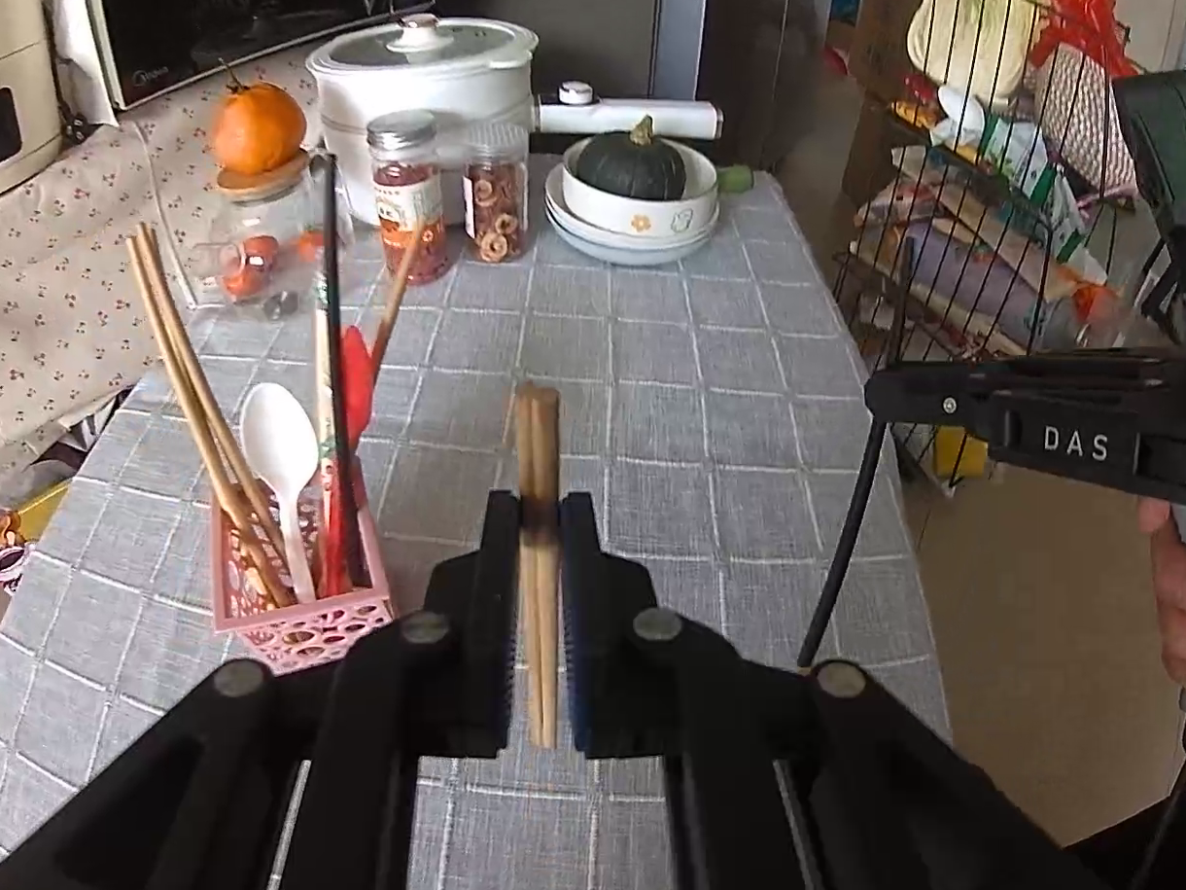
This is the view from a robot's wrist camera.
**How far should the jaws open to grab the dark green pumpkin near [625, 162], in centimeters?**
about 9.2cm

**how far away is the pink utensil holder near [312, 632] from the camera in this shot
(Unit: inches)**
about 8.8in

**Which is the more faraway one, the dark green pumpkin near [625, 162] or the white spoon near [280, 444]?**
the dark green pumpkin

